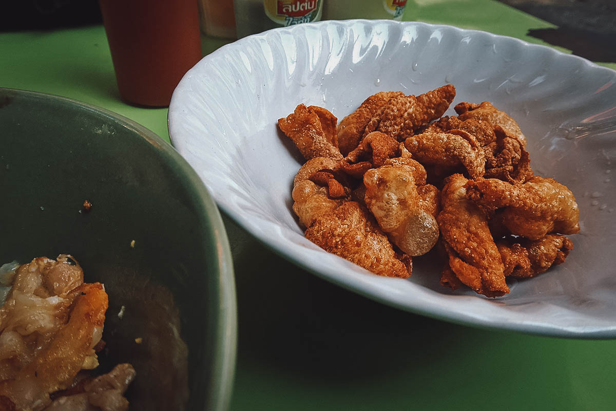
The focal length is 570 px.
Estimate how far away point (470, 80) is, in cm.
33.2
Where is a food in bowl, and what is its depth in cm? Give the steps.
Location: (428, 190)
Endpoints: (280, 129), (576, 232)
Size in pixels = √((576 − 280)² + (232 − 129)²) = 313 px
True size ≈ 13.1 cm
Depth = focal length × true size / size in pixels = 570 × 13.1 / 313 = 23.9 cm
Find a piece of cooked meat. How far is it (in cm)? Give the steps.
Location: (470, 241)
Endpoints: (445, 179), (491, 296)
Size in pixels = √((491 − 445)² + (296 − 179)²) = 126 px
True size ≈ 4.9 cm
Depth = focal length × true size / size in pixels = 570 × 4.9 / 126 = 22.2 cm
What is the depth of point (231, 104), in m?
0.26
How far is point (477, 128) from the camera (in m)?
0.27
